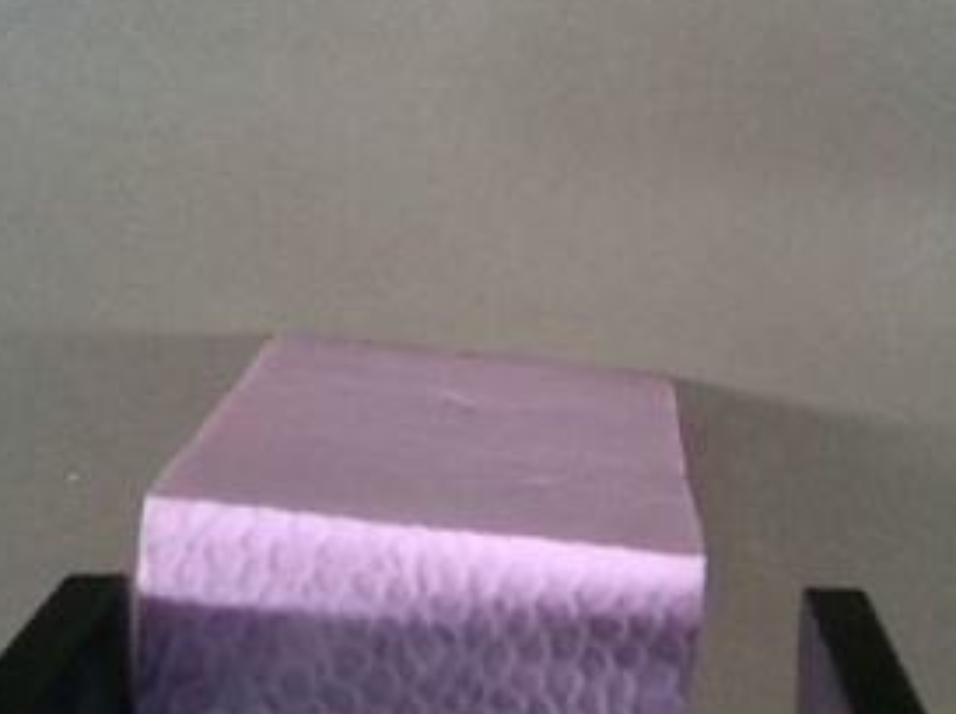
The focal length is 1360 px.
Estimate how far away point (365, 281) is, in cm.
20.0
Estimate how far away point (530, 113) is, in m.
0.195
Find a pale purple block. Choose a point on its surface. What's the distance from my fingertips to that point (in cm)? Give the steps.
Where the fingertips would meet: pixel (465, 671), depth ~ 16.4 cm
Pale purple block: pixel (418, 579), depth ~ 14.1 cm
Forward = object depth - fingertip depth = 14.1 - 16.4 = -2.3 cm
Right of the fingertips ~ -0.3 cm
Down from the fingertips ~ -1.9 cm
Total distance = sqrt(forward**2 + right**2 + down**2) = sqrt((-2.3)**2 + (-0.3)**2 + (-1.9)**2) = 3.0 cm
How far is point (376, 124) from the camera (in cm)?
19.6
